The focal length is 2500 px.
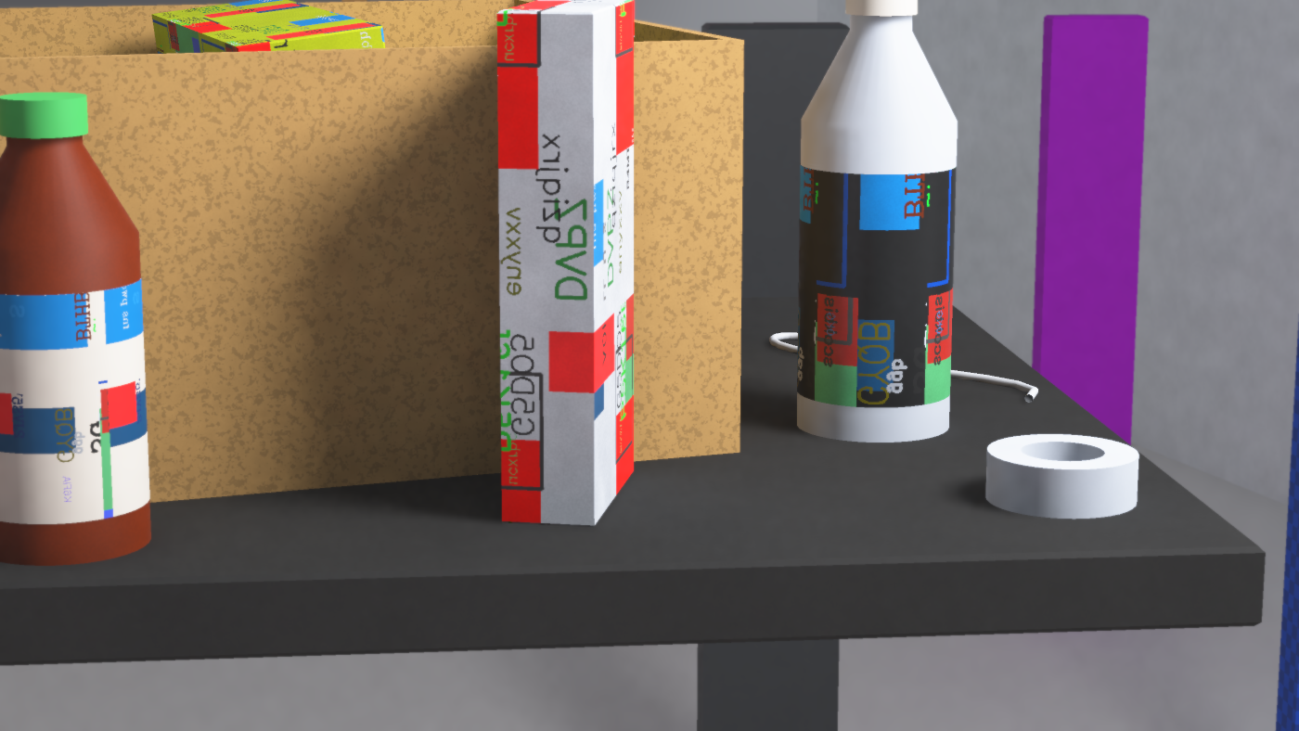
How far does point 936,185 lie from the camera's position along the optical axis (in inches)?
40.97

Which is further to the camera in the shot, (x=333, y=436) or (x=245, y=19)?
(x=245, y=19)

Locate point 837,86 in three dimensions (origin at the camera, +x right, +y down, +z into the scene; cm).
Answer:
(7.8, -11.6, 104.1)

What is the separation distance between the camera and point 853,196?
40.77 inches

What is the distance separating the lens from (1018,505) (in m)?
0.942

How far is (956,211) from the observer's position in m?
5.401

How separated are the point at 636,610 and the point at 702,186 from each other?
0.208 meters

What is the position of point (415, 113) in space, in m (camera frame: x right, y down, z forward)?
(-0.090, -0.097, 0.962)

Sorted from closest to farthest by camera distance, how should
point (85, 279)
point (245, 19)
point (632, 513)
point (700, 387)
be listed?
point (85, 279)
point (632, 513)
point (700, 387)
point (245, 19)

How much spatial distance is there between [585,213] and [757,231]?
1.703 m

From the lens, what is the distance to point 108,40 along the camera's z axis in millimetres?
1205

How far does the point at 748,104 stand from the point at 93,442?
1748mm

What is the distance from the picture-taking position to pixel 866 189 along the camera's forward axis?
103.3 cm

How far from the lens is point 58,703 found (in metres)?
3.330

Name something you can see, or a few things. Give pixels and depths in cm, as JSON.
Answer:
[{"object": "box", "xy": [566, 257], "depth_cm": 90.2}]

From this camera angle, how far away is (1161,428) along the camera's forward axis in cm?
470.9

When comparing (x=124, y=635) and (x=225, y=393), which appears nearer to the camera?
(x=124, y=635)

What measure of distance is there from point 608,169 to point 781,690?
72.13 inches
